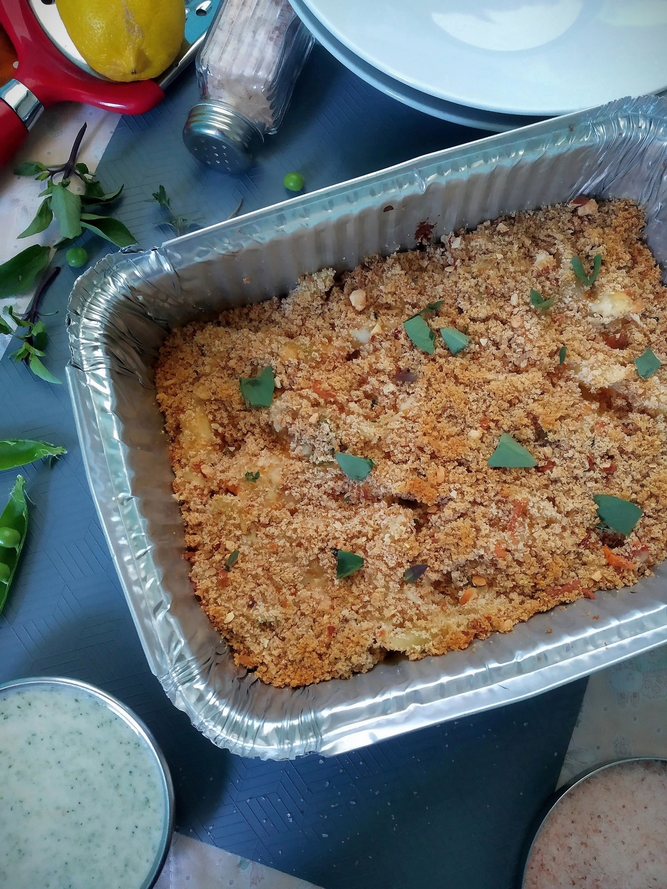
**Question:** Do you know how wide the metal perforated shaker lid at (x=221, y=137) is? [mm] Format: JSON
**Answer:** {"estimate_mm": 39}

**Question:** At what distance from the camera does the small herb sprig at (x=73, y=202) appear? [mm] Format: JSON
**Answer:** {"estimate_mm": 392}

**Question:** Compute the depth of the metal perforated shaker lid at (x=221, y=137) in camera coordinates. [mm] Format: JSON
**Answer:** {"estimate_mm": 388}

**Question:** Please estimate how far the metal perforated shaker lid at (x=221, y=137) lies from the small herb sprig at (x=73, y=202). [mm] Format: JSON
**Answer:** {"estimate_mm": 82}

